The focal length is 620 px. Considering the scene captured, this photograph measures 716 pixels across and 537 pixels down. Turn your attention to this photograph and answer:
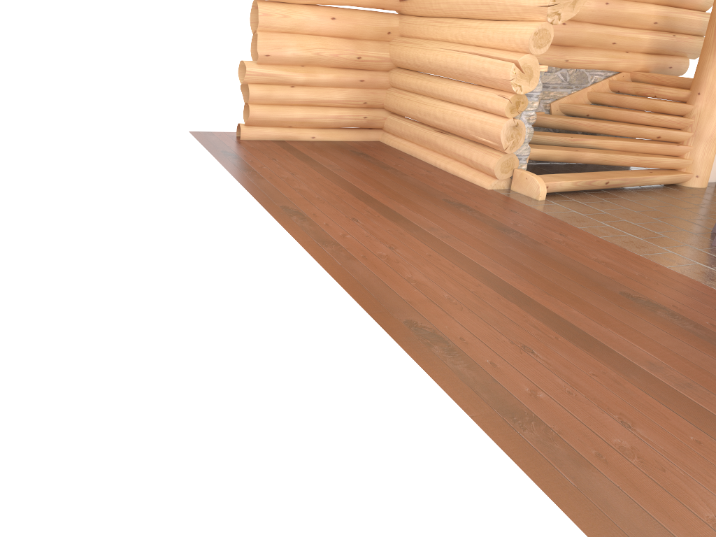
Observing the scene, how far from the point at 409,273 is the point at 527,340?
121 cm

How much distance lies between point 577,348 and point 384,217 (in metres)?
2.77

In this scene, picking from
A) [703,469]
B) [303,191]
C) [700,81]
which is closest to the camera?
[703,469]

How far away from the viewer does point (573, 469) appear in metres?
2.82

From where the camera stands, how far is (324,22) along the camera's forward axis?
9.18 metres

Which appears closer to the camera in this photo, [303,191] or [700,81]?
[303,191]

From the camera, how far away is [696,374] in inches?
148

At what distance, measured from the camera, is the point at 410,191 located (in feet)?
23.9

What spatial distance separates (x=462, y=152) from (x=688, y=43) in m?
4.53

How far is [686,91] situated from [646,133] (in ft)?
2.60

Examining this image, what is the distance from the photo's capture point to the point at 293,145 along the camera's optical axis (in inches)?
367

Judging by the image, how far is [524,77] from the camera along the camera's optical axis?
726 centimetres

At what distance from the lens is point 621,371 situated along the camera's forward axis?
12.2ft

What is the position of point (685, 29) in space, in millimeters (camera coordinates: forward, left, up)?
(9616, -5080, 3714)

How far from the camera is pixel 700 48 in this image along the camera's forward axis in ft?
32.3

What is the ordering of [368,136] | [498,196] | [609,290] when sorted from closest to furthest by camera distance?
1. [609,290]
2. [498,196]
3. [368,136]

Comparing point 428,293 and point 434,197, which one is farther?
point 434,197

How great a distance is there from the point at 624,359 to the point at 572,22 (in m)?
6.52

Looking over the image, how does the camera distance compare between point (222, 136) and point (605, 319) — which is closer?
point (605, 319)

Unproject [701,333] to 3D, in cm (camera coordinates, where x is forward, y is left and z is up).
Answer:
(430, -239, -45)

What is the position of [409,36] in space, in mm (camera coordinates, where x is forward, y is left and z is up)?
(9528, -790, 3562)

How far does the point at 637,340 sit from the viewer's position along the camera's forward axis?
4.12 meters

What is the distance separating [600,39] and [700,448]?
7.52 m
